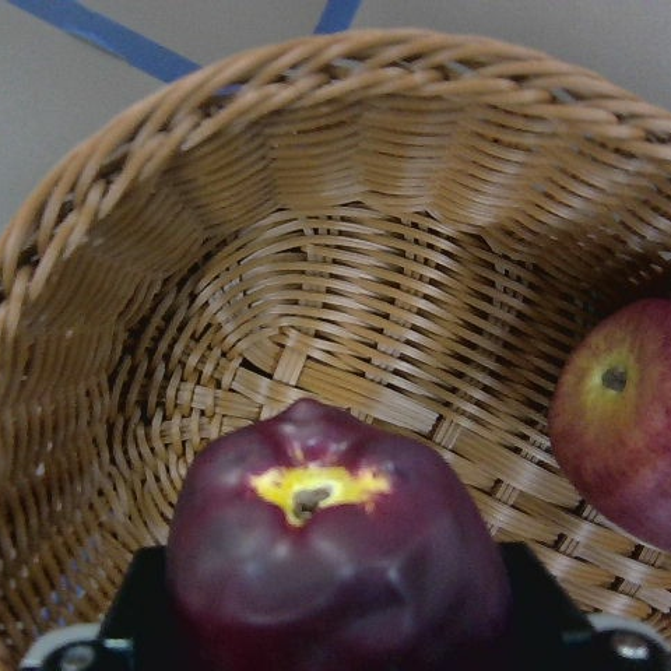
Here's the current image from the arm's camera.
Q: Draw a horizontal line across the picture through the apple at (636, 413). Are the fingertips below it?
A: yes
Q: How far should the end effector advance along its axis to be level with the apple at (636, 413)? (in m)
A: 0.018 m
